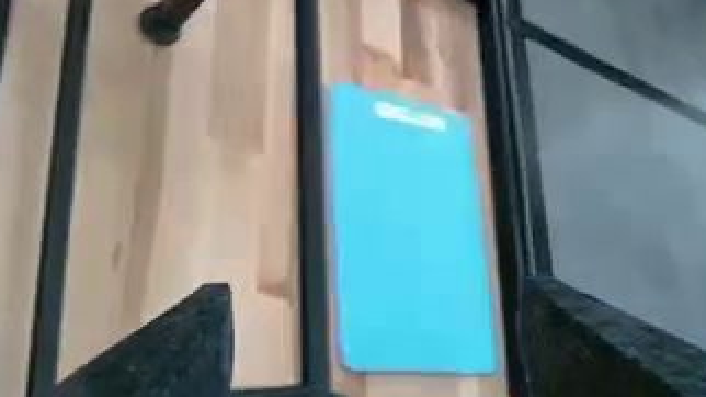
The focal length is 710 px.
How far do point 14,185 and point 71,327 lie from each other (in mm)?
86

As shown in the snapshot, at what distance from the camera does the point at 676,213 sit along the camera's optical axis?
2.48m

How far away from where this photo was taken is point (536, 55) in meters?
2.28

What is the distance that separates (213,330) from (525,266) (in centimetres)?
53.9

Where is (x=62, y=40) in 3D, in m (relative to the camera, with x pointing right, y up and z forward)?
(-0.180, 0.098, 0.428)

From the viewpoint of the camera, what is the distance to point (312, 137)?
500 millimetres

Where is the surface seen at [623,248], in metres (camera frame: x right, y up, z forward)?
(0.830, -0.154, 2.233)

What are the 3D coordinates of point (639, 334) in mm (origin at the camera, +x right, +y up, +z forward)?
(34, -16, 87)

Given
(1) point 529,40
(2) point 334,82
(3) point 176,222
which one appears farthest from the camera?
(1) point 529,40

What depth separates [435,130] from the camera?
61.1 cm

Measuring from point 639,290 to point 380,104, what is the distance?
1.87 m

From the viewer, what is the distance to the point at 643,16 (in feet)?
9.19

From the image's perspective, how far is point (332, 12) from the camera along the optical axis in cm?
57.9

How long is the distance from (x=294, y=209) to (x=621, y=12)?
2.54 meters

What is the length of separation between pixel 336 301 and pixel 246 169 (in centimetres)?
11.0

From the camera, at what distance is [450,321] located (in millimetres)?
555

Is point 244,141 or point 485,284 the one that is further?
point 485,284

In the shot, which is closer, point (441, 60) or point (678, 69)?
point (441, 60)

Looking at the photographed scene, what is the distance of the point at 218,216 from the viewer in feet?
1.50

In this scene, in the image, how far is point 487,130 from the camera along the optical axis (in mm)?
653

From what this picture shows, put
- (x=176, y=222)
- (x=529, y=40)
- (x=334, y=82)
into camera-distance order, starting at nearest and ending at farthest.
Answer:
(x=176, y=222), (x=334, y=82), (x=529, y=40)

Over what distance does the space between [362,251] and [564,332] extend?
432mm

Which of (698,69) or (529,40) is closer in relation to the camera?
(529,40)
